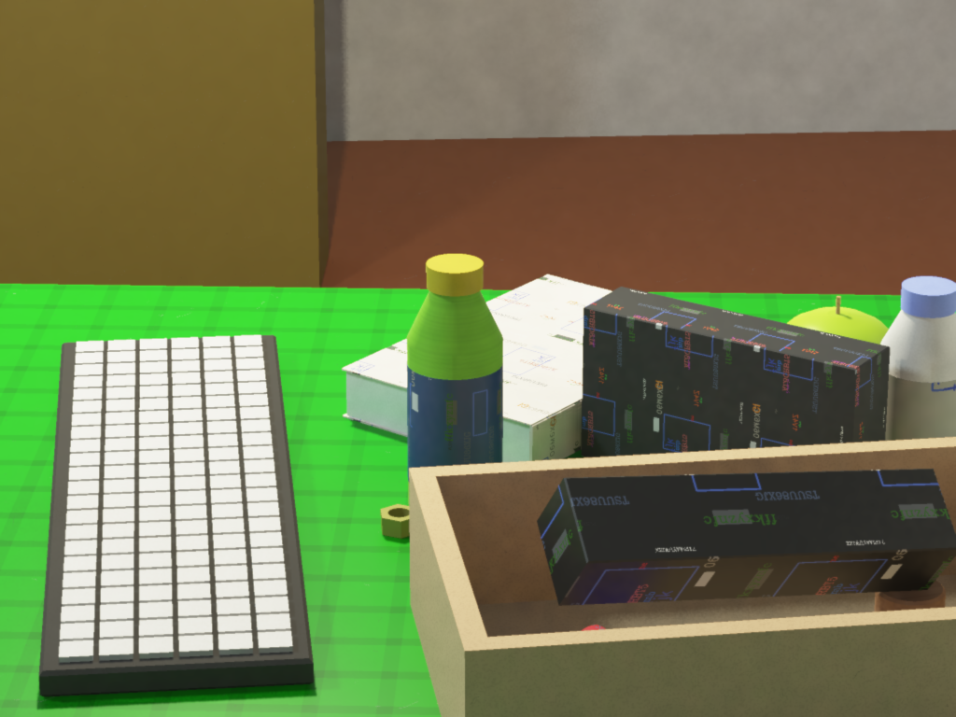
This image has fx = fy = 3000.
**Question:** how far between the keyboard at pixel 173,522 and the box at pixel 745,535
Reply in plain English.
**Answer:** About 34 centimeters, straight-line.

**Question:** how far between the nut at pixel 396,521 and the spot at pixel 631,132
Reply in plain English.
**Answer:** About 280 centimeters, straight-line.

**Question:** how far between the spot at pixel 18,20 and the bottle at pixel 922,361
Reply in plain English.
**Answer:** About 219 centimeters, straight-line.

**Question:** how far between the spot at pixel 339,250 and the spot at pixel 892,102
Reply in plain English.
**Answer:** About 94 centimeters, straight-line.

